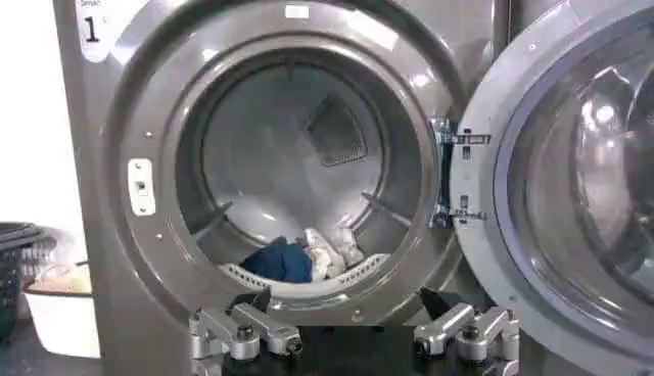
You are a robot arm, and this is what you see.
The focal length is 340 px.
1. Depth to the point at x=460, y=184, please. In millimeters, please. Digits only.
186
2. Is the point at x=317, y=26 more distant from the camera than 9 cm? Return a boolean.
true
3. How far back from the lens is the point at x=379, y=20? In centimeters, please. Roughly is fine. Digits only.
19
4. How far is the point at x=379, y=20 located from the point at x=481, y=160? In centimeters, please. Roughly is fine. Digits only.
10
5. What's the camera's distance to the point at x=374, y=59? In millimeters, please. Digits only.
190
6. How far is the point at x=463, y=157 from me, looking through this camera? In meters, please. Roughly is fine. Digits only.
0.18
